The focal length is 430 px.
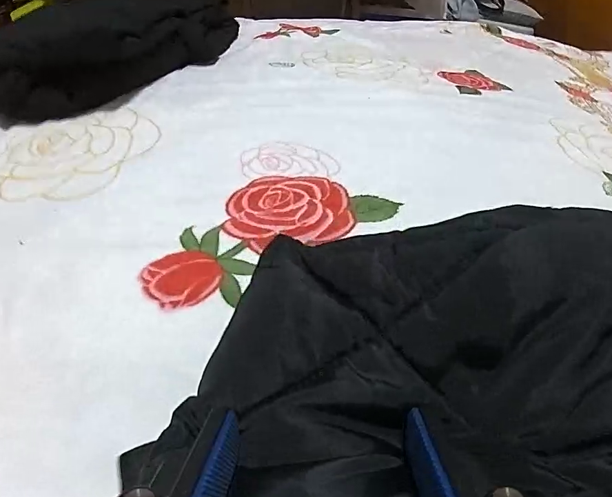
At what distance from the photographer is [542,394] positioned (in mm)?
130

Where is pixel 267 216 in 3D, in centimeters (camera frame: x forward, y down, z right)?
(27.8, -2.1, -2.5)

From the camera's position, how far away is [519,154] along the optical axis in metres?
0.36

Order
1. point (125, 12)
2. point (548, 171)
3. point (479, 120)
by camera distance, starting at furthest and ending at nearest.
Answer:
point (125, 12) → point (479, 120) → point (548, 171)

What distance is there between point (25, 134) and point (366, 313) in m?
0.44

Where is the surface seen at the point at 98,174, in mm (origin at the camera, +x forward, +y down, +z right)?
(323, -66, -173)

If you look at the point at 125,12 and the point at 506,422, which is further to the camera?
the point at 125,12

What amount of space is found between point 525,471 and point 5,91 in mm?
567

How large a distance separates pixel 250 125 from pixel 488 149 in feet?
0.73

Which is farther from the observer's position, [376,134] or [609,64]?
[609,64]

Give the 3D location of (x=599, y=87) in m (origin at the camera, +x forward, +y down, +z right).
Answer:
(0.624, -0.329, 0.545)

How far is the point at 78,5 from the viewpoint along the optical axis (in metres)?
0.50

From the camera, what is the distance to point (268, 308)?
0.15 m

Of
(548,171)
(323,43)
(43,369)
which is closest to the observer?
(43,369)

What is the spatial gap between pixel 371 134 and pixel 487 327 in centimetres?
26.4

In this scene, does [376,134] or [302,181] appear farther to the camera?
[376,134]

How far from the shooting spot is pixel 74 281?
0.23 m

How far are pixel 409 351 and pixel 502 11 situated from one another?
1483 millimetres

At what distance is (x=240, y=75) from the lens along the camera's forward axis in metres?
0.50

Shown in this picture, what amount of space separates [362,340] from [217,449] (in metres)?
0.07

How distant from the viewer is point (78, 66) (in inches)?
15.74

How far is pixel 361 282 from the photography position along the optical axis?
6.15 inches

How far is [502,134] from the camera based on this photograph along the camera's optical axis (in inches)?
15.44
